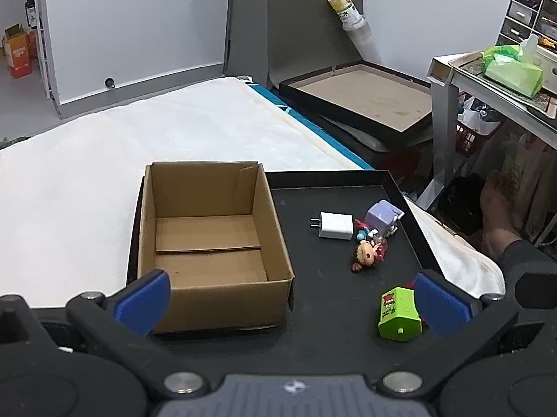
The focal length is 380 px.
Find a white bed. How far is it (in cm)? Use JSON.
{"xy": [72, 171], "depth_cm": 57.8}
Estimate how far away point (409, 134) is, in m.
0.776
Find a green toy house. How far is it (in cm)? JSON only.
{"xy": [399, 314], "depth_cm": 39.5}
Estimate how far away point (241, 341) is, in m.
0.395
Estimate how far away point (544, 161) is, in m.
0.714
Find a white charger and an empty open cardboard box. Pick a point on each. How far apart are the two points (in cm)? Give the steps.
White charger: at (335, 226), depth ≈ 52.8 cm
Empty open cardboard box: at (207, 236), depth ≈ 49.1 cm
Difference in the image plane ≈ 17.4 cm
Depth difference = 52.8 - 49.1 = 3.7 cm
Total distance = √(difference in the image plane² + depth difference²) = √(17.4² + 3.7²) = 17.8 cm
